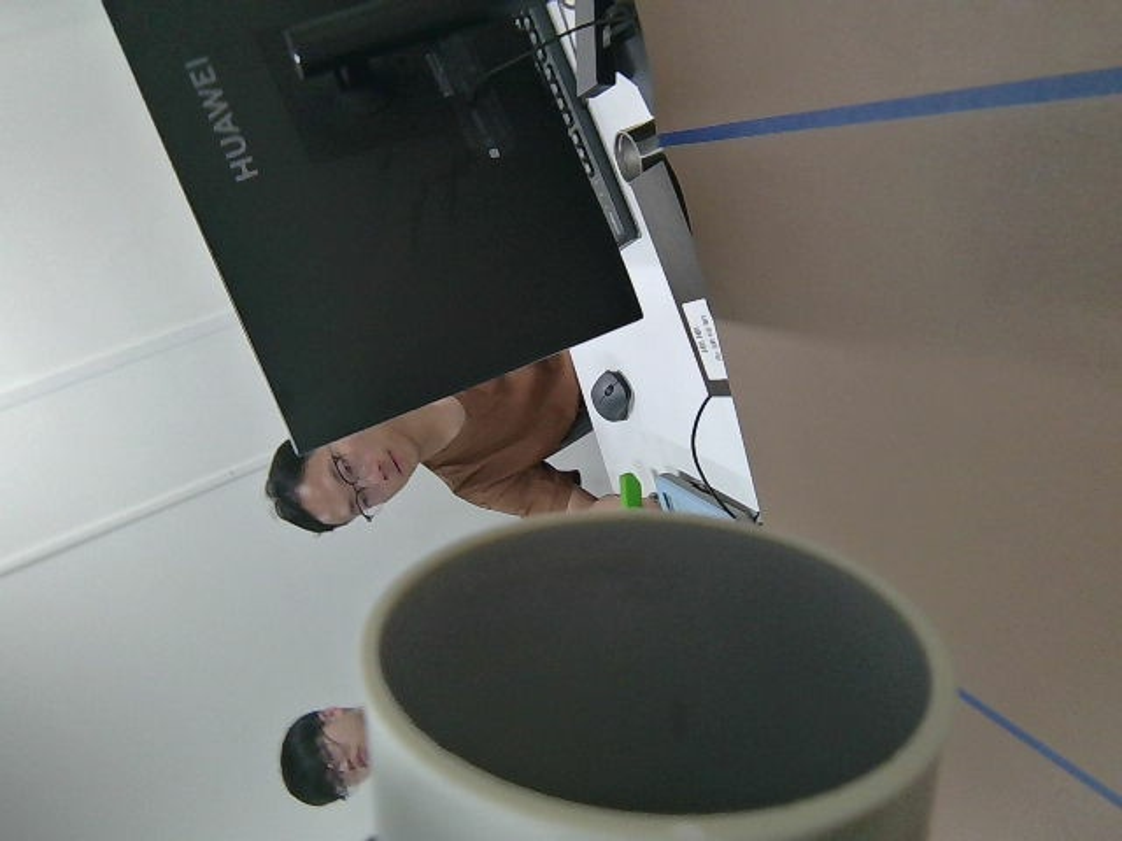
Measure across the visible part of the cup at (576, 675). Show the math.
Physical size ≈ 8.2 cm
Edge pixels: (365, 675), (949, 675)
Apparent size = 949 - 365 = 584 px
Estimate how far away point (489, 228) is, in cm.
67.8
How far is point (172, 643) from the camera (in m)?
2.40
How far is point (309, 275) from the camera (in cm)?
63.2
